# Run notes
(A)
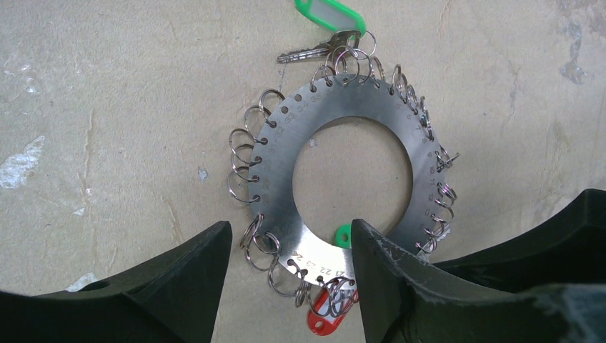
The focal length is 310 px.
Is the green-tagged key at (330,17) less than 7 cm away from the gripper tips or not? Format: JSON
{"estimate": false}

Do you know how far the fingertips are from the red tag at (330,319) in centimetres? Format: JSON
{"estimate_cm": 9.4}

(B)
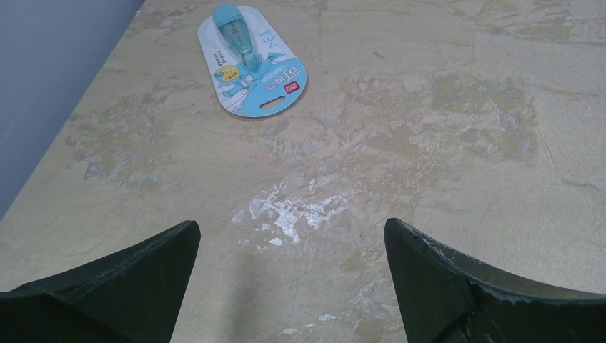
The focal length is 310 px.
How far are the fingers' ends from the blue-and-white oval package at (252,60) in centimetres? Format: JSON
{"estimate_cm": 18.6}

